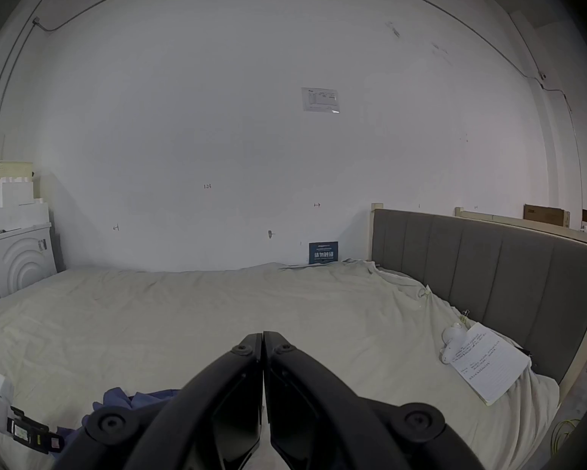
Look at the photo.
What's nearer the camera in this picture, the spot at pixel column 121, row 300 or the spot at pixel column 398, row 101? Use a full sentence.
Of the spot at pixel column 398, row 101 and the spot at pixel column 121, row 300, the one nearer the lens is the spot at pixel column 121, row 300.
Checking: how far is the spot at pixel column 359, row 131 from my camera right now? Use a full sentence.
The distance between the camera and the spot at pixel column 359, row 131 comes out to 120.4 centimeters.
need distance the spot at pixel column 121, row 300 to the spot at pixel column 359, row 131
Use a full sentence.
The direct distance between the spot at pixel column 121, row 300 and the spot at pixel column 359, row 131 works out to 152.7 centimeters.
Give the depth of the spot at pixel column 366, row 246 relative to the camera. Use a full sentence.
Judging by eye, the spot at pixel column 366, row 246 is 131.5 centimeters from the camera.
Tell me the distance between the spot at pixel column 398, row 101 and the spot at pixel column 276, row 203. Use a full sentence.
The distance from the spot at pixel column 398, row 101 to the spot at pixel column 276, row 203 is 111.9 centimeters.
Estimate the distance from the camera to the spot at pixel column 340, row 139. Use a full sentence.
The camera is separated from the spot at pixel column 340, row 139 by 119.4 centimeters.
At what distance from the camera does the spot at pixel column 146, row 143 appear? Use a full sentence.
The z-distance from the camera to the spot at pixel column 146, row 143 is 100.6 centimeters.
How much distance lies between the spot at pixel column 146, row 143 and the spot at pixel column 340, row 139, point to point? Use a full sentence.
The straight-line distance between the spot at pixel column 146, row 143 and the spot at pixel column 340, row 139 is 116.3 centimeters.
